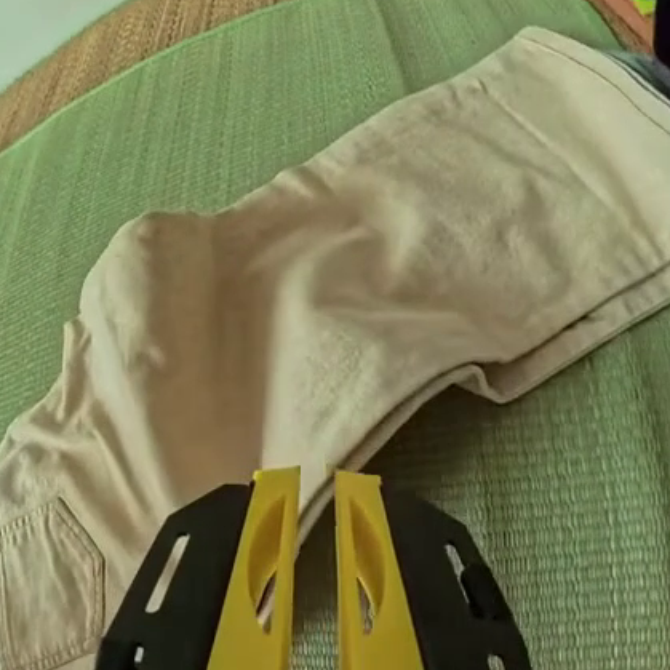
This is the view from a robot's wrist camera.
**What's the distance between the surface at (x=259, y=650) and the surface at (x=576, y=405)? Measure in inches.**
roughly 8.0in

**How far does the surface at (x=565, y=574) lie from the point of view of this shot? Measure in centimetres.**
Roughly 17.7cm.

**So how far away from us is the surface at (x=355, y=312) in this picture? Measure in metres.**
Its depth is about 0.251m.

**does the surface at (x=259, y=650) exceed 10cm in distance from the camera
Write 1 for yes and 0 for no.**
0

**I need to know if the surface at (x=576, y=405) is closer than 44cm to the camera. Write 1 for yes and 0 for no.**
1

